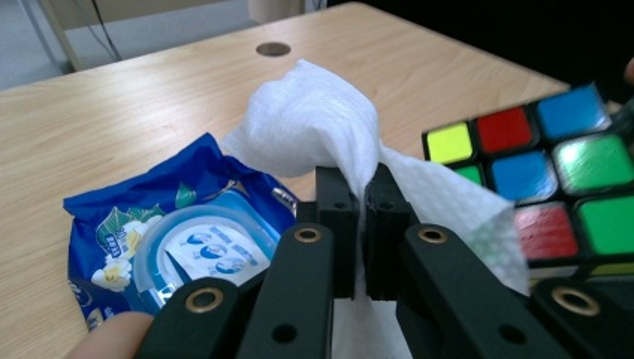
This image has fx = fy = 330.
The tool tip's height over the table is 11.9 cm.
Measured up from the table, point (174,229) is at 3.9 cm.
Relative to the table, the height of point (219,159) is 3.6 cm.
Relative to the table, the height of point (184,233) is 3.7 cm.
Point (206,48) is 0.0 cm above the table.
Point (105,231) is 3.2 cm above the table.
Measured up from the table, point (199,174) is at 2.6 cm.
